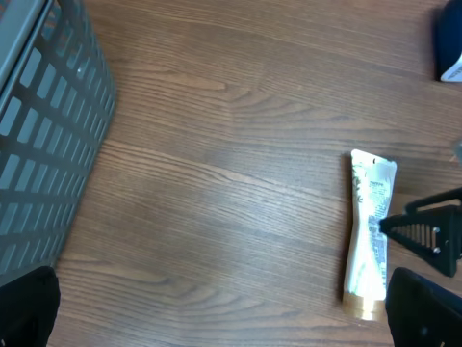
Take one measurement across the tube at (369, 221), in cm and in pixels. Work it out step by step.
Real span ≈ 21.5 cm
Opposite edges: (364, 319), (374, 155)
Apparent span = √((374 − 364)² + (319 − 155)²) = 164 px
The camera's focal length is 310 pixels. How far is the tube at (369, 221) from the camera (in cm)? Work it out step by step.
Distance from the camera = focal length × real span ÷ apparent span = 310 × 21.5 ÷ 164 = 40.6 cm
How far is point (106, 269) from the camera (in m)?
0.423
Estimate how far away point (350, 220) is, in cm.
43.7
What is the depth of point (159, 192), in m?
0.438
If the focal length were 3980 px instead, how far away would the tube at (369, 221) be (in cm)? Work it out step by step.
Distance from the camera = focal length × real span ÷ apparent span = 3980 × 21.5 ÷ 164 = 521.8 cm
